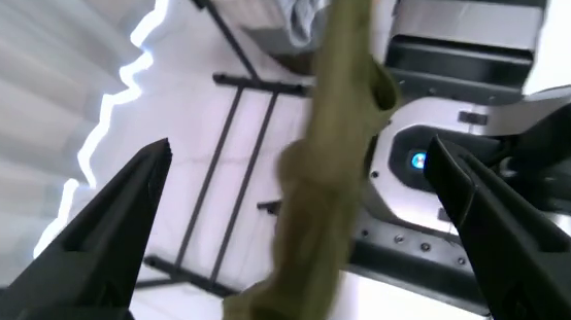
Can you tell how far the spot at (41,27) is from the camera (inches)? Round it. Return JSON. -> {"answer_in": 42}
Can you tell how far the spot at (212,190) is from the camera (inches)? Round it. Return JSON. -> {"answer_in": 47}
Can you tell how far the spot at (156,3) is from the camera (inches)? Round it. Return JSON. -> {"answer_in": 58}
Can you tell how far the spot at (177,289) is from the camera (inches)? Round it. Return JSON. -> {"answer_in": 44}
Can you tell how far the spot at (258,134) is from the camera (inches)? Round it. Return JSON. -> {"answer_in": 47}
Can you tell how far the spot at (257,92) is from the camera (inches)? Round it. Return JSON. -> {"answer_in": 49}
